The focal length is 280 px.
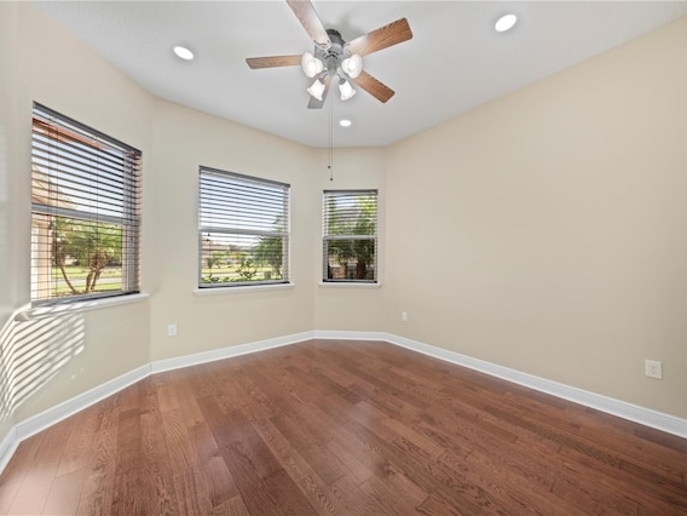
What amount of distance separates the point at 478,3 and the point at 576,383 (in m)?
2.86

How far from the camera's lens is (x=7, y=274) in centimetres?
177

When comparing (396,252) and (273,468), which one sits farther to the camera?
(396,252)

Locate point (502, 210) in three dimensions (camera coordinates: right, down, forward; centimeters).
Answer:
(157, -47, 268)

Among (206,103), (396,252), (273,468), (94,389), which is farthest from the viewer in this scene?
(396,252)

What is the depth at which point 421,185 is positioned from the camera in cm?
347

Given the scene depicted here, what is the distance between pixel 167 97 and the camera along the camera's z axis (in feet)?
9.47

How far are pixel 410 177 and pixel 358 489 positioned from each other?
3.22 m

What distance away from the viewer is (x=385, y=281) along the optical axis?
393 cm

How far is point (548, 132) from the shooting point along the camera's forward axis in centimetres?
236

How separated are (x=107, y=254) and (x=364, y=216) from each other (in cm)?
284

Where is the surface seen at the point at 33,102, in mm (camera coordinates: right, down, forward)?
(-2055, -1033, 1959)

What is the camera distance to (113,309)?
2526 millimetres

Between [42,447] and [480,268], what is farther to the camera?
[480,268]

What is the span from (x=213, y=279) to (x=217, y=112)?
185 cm

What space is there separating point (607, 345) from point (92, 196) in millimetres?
4248

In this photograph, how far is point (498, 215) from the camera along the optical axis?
8.89 ft

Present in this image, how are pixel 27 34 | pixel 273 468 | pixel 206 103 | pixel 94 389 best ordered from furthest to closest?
pixel 206 103, pixel 94 389, pixel 27 34, pixel 273 468

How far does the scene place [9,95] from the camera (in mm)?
1763

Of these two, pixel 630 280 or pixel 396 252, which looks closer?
pixel 630 280

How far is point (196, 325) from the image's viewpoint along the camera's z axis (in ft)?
10.3

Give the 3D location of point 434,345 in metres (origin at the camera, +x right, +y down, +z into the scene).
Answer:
(1.10, 1.05, 3.30)

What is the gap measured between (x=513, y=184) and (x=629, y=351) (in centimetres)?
159
